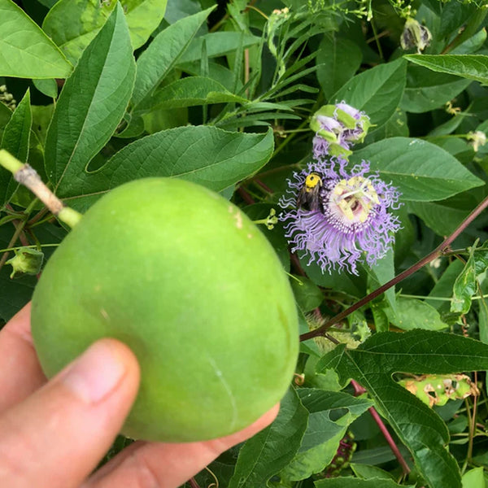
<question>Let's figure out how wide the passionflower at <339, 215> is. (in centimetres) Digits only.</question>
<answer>5.2</answer>
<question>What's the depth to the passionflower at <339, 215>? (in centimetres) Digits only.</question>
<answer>34.4</answer>
